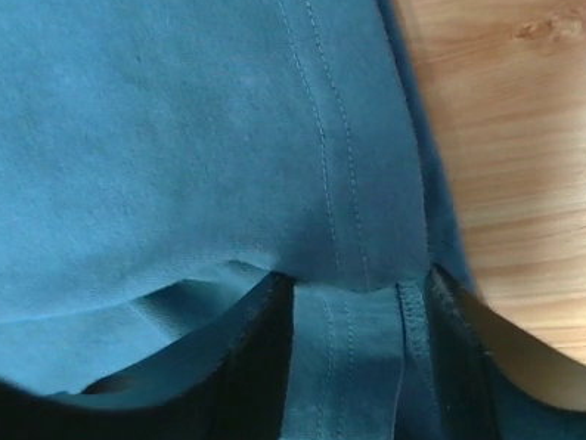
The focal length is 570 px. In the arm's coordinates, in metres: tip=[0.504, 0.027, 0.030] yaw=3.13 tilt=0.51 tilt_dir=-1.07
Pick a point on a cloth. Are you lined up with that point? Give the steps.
Cloth: pixel (158, 105)
Going straight down, the gripper lands at: (359, 280)
Gap right in the picture ≈ -0.050 m
Gap up in the picture ≈ 0.044 m
Picture right, in the arm's axes = (cos(yaw), sin(yaw)) = (cos(3.13), sin(3.13)) = (-1.000, 0.012)
Picture up, in the arm's axes = (-sin(yaw), cos(yaw)) = (-0.012, -1.000)
Move = gap right × picture right + gap up × picture up = -0.050 × (-1.000, 0.012) + 0.044 × (-0.012, -1.000) = (0.049, -0.045) m
New position = tip + move = (0.504, 0.027) + (0.049, -0.045) = (0.553, -0.018) m
Length of the move = √(0.049² + (-0.045)²) = 0.067 m
Lined up (within 0.02 m)? 0.067 ≥ 0.02, so no
